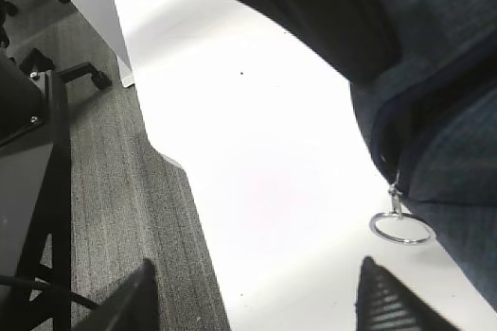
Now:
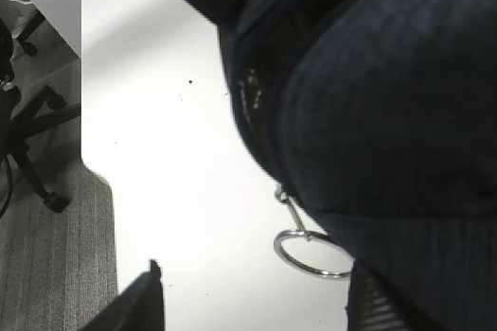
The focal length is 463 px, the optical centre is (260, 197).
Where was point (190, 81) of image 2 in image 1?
[243, 74]
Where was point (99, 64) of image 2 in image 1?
[147, 52]
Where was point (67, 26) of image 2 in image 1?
[89, 3]
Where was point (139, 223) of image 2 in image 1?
[219, 202]
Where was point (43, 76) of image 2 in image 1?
[27, 37]
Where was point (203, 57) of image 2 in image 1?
[251, 50]
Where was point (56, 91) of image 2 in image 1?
[43, 53]
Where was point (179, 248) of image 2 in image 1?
[260, 223]
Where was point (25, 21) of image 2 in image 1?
out of view
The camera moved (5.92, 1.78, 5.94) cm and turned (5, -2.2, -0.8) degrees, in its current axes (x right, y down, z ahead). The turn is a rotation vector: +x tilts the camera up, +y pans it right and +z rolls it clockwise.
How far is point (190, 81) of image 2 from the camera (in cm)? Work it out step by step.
In image 1: (243, 74)
Lens distortion: small
With the camera's turn undone = (243, 74) rotated by (-5, 2.2, 0.8) degrees = (262, 116)
Parallax in x = 262 − 190 = 72 px
Pixels from centre = 262 − 260 = 2 px
Depth = (focal length × move right − pixels from centre × move ahead) ÷ parallax = (463 × 5.92 − 2 × 5.94) ÷ 72 = (2740.96 − 11.88) ÷ 72 = 2729.08 ÷ 72 = 37.9 cm
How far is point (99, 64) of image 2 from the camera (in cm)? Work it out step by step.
In image 1: (147, 52)
Lens distortion: small
With the camera's turn undone = (147, 52) rotated by (-5, 2.2, 0.8) degrees = (170, 95)
Parallax in x = 170 − 99 = 71 px
Pixels from centre = 170 − 260 = -90 px
Depth = (focal length × move right − pixels from centre × move ahead) ÷ parallax = (463 × 5.92 − (-90) × 5.94) ÷ 71 = (2740.96 − (-534.6)) ÷ 71 = 3275.56 ÷ 71 = 46.1 cm
